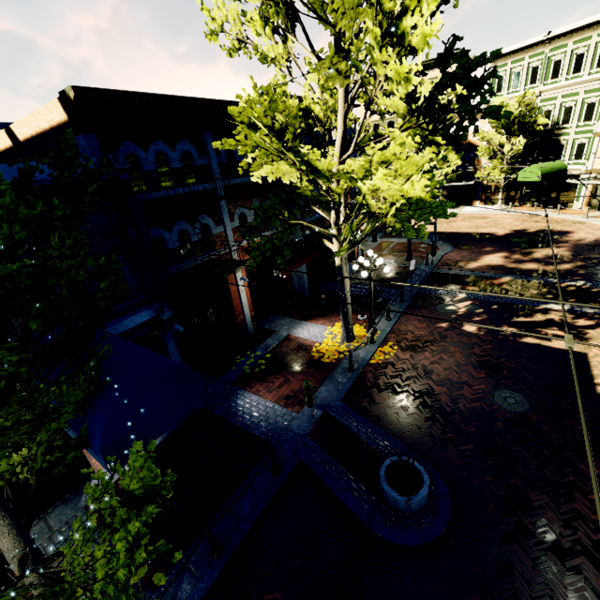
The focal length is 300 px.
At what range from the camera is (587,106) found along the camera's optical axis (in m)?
25.3

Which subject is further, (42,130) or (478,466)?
(42,130)

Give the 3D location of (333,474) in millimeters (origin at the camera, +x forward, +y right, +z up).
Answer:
(7441, 826, -4337)

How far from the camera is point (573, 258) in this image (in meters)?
18.0

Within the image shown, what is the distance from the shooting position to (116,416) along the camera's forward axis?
15.3 ft

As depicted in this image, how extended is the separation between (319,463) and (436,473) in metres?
2.82

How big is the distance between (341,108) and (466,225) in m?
24.1

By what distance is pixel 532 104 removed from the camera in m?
28.6

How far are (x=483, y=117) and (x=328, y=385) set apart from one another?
8593mm

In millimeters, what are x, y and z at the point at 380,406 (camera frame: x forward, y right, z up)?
(9430, 2519, -3345)

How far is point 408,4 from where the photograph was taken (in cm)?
559

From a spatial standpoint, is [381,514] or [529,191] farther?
[529,191]

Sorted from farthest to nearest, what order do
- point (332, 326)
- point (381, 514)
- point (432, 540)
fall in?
point (332, 326) → point (381, 514) → point (432, 540)

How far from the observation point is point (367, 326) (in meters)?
13.6

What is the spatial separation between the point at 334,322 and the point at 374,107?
864 cm

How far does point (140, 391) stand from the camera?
4.93 meters

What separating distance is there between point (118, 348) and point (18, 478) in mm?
4437

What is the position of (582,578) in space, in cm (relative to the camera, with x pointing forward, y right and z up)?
(531, 501, -494)

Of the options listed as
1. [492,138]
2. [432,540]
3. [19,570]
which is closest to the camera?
[19,570]

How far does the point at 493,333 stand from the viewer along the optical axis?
12.2m

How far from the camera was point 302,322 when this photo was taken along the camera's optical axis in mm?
14547

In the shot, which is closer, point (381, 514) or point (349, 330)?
point (381, 514)

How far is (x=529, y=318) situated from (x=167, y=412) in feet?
47.1
